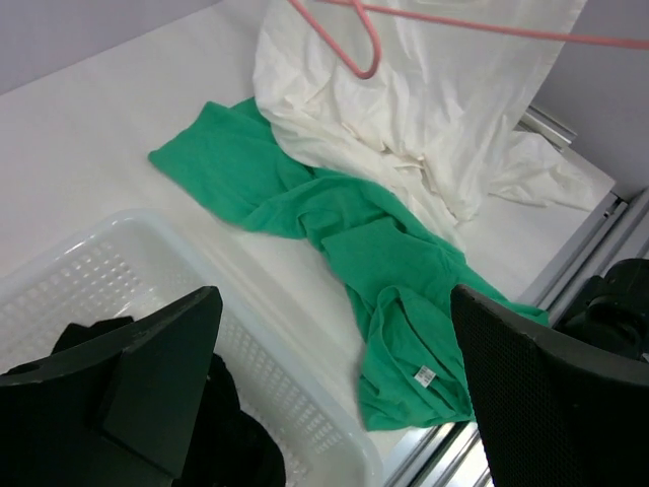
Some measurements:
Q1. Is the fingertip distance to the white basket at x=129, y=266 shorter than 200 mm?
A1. Nope

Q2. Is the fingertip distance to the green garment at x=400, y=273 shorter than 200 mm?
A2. Nope

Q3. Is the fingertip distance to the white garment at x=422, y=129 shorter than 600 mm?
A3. Yep

